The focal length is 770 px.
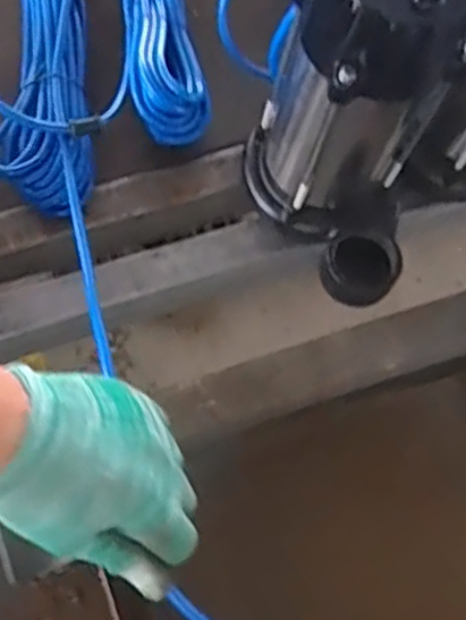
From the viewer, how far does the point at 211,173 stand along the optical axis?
617 mm

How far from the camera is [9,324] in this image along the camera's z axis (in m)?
0.562

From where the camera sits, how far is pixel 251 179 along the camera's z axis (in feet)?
2.007

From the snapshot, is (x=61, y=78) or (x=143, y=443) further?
(x=61, y=78)

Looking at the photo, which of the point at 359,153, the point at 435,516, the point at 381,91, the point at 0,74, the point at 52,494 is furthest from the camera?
the point at 435,516

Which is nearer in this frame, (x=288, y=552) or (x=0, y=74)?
(x=0, y=74)

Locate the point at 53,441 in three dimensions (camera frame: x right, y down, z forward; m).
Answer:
(-0.088, 0.064, 0.370)

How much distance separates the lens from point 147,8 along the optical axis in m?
0.621

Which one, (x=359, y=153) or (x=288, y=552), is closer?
(x=359, y=153)

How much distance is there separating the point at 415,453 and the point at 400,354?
29.3cm

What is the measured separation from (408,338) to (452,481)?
30.9 centimetres

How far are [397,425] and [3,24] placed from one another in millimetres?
561

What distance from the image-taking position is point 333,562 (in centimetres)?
83.5

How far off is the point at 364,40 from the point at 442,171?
0.717 feet

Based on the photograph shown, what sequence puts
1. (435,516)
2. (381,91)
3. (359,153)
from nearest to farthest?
(381,91) → (359,153) → (435,516)

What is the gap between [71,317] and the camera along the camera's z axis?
56.9cm

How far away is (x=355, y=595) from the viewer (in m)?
0.824

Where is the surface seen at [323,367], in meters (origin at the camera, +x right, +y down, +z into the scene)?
(0.066, 0.043, 0.578)

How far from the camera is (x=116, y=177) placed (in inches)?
23.80

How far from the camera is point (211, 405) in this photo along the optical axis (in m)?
0.563

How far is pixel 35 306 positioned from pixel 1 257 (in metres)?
0.051

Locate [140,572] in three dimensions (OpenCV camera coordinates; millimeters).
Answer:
(-50, 140, 405)

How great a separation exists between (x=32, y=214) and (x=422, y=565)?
0.542m
